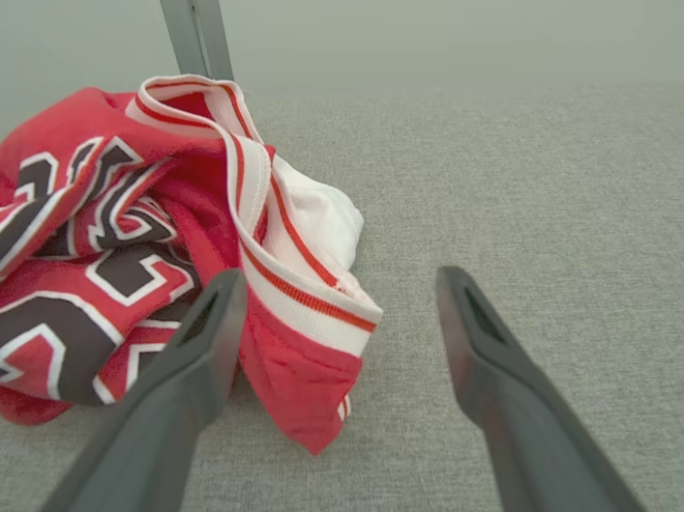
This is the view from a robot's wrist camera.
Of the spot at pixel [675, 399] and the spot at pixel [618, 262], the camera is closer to the spot at pixel [675, 399].
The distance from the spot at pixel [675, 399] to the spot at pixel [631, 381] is 1.6 cm.
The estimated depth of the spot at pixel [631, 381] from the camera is 19.4 cm.
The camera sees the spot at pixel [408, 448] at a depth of 17.6 cm.
